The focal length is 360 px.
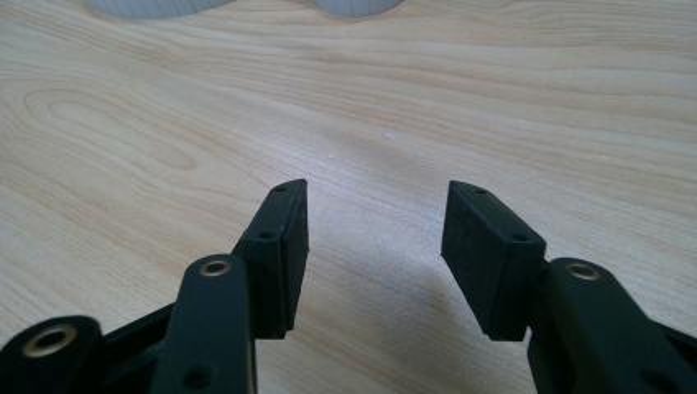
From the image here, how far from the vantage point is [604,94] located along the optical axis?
0.497ft

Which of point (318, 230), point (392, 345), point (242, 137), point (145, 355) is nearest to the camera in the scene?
point (145, 355)

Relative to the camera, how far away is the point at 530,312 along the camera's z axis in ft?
0.24

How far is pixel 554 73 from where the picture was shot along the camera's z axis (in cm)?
16.1

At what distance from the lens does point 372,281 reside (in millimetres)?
121

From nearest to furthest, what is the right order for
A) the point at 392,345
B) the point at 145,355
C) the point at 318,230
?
the point at 145,355
the point at 392,345
the point at 318,230

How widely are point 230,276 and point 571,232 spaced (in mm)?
114

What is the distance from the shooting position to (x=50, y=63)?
20.9 centimetres

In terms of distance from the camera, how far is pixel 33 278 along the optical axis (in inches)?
5.37

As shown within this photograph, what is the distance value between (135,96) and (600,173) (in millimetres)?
217

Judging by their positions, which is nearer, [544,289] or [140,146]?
[544,289]

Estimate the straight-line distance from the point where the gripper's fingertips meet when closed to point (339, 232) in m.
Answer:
0.02

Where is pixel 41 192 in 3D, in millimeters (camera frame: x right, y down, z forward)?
(-137, -2, 158)

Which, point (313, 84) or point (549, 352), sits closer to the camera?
point (549, 352)

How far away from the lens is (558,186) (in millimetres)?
132

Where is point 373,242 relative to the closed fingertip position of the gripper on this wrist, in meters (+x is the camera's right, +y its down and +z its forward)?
(0.001, 0.010, 0.016)

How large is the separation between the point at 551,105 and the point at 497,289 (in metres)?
0.11

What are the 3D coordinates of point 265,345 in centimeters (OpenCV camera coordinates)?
(-2.6, 4.8, 11.4)

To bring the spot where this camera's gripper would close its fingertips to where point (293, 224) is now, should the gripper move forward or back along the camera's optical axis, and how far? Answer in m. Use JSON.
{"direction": "back", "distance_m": 0.030}

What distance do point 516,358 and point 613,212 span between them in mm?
64

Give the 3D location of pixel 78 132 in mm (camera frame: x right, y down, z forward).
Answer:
(-134, -32, 176)

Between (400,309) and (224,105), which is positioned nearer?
(400,309)

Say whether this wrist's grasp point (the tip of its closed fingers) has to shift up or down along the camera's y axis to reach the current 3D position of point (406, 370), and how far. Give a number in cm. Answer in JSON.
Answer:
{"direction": "down", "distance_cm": 4.5}

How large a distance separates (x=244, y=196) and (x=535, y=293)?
11.0 centimetres

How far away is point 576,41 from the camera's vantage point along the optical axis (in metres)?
0.17

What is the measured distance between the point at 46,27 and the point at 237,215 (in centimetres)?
21.2

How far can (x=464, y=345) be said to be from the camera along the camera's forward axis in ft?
0.35
